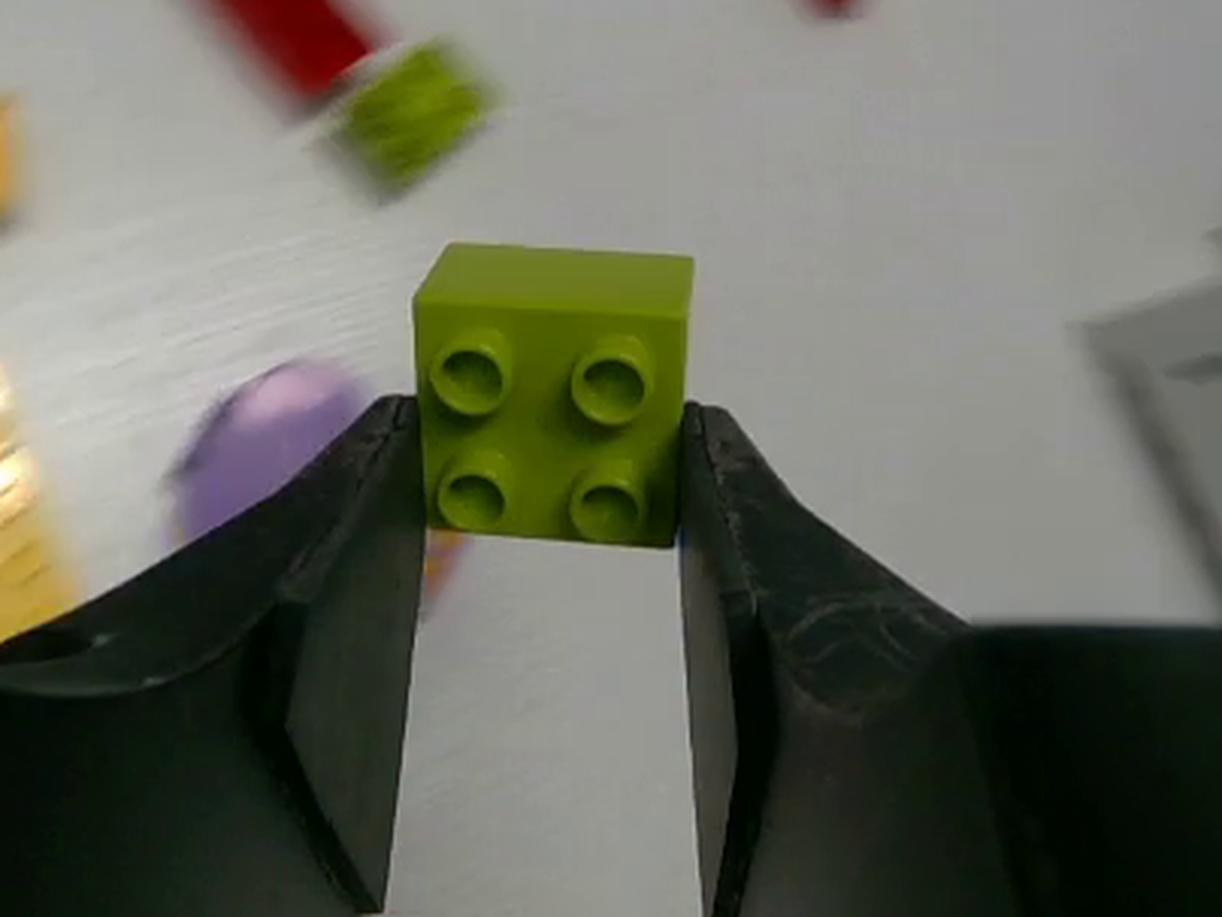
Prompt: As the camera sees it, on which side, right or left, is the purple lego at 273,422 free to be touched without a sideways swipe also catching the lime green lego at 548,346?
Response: left

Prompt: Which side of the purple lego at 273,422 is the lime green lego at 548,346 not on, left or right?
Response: left

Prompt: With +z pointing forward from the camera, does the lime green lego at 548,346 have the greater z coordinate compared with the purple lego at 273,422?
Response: no

